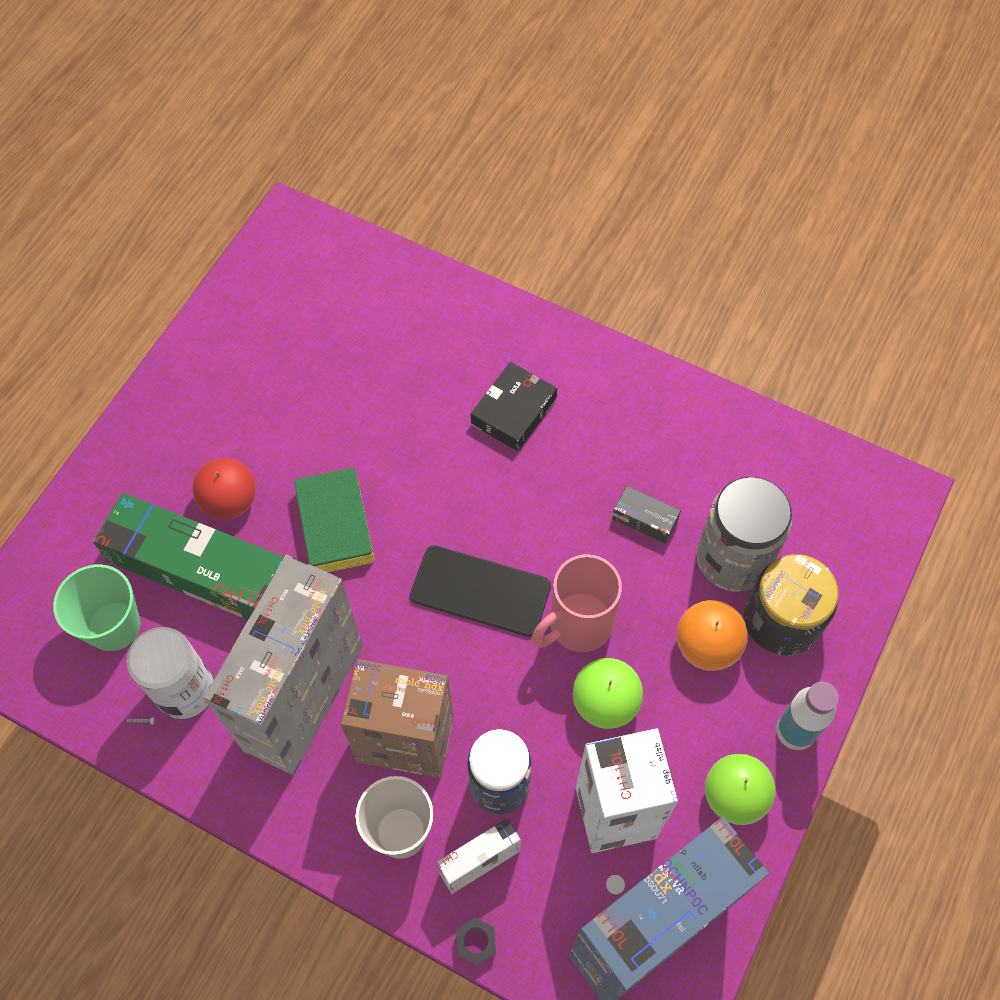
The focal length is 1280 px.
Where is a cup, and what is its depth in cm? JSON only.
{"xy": [98, 607], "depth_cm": 144.9}
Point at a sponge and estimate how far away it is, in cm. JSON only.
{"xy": [334, 520], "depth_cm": 146.7}
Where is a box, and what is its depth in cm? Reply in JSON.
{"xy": [398, 718], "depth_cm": 124.2}
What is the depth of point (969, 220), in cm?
245.3
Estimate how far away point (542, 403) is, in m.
1.534
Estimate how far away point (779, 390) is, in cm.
229.6
